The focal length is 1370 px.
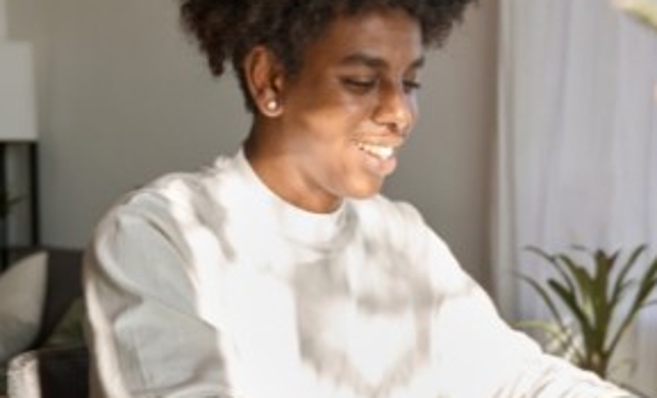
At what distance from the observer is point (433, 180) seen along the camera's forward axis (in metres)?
4.02

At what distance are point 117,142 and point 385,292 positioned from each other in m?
3.70

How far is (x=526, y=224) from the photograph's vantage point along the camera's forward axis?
363cm

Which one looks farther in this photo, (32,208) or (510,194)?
(32,208)

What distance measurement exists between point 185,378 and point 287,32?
0.55 m

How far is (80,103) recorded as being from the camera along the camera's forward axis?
217 inches

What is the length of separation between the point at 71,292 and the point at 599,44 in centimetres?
198

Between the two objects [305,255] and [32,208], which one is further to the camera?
[32,208]

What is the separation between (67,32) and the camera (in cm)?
560

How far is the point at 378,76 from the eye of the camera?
167 cm

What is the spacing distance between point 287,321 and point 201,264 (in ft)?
0.57

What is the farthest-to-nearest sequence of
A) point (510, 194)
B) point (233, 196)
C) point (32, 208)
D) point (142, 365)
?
point (32, 208)
point (510, 194)
point (233, 196)
point (142, 365)

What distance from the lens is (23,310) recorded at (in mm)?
4553

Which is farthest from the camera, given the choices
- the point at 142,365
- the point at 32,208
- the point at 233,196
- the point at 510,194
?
the point at 32,208

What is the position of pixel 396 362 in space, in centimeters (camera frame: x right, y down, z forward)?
(8, 20, 169)

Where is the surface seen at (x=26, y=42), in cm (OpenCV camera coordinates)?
(-126, -65, 574)

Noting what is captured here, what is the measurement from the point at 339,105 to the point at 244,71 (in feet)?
0.53

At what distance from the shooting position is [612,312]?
3.23 metres

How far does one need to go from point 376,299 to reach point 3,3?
4.61 meters

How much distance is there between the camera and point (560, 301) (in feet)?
11.7

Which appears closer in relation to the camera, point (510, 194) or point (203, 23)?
point (203, 23)

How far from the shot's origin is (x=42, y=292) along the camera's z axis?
15.2ft

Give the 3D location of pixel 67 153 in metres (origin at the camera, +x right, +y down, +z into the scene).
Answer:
(-1.07, -0.18, 5.61)
